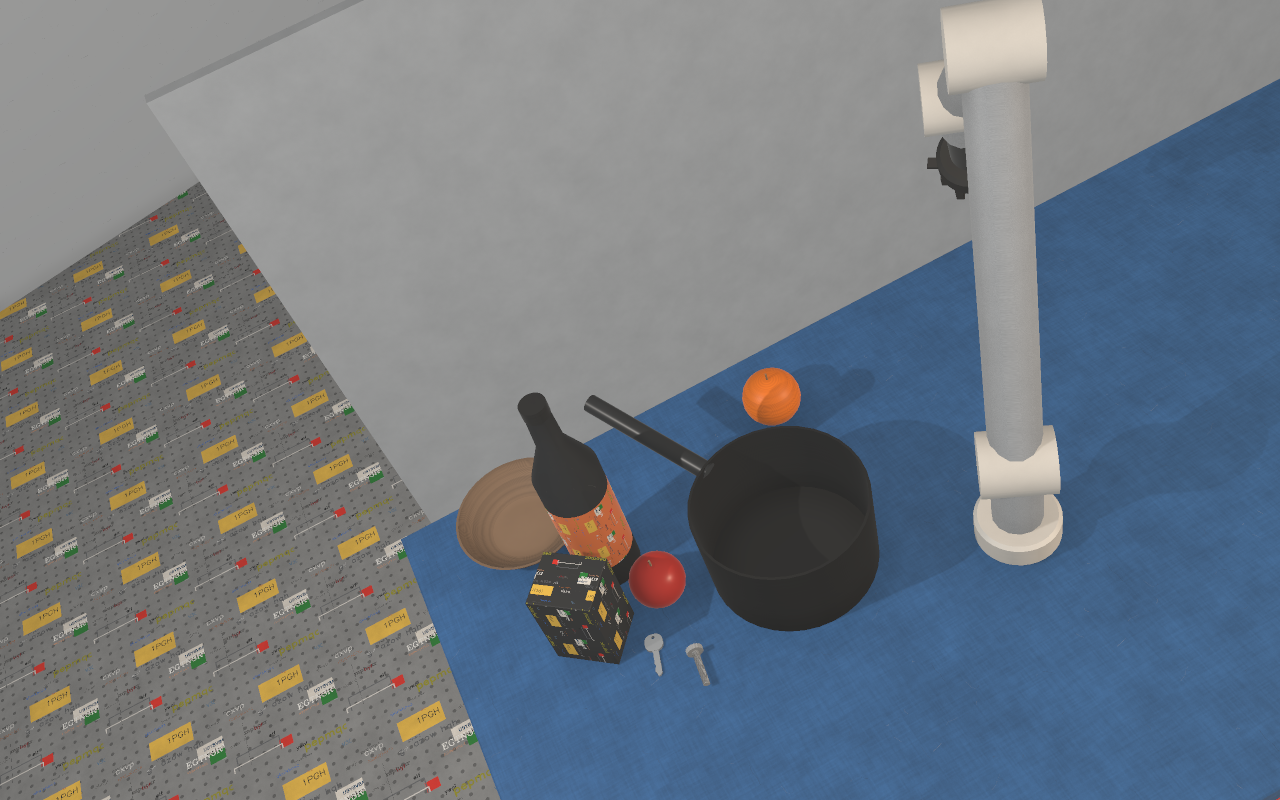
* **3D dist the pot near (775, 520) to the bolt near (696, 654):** 0.19m
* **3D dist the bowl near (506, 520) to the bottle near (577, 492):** 0.26m
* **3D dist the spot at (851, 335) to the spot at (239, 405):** 1.90m
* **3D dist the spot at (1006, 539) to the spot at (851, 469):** 0.18m
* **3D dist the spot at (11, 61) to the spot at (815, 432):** 2.77m
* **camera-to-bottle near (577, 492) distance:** 1.28m
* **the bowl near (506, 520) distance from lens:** 1.51m
